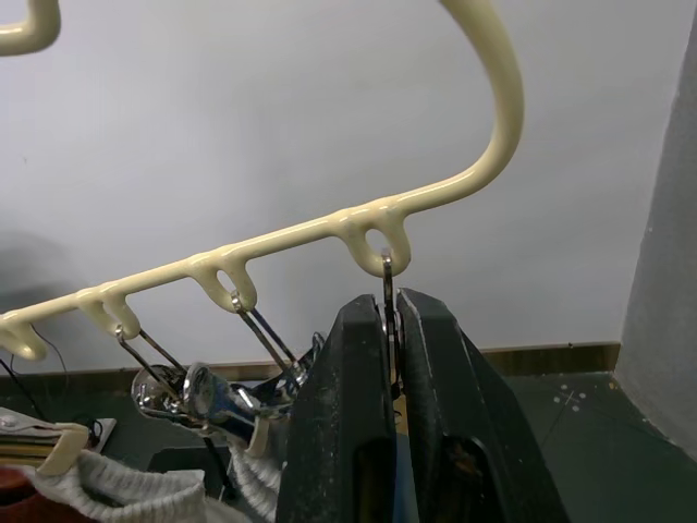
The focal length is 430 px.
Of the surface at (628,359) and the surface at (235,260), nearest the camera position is the surface at (235,260).
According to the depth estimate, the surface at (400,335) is 9.1 cm from the camera.
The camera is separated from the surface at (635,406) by 92.4 cm.
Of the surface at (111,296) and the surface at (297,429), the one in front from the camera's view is the surface at (297,429).
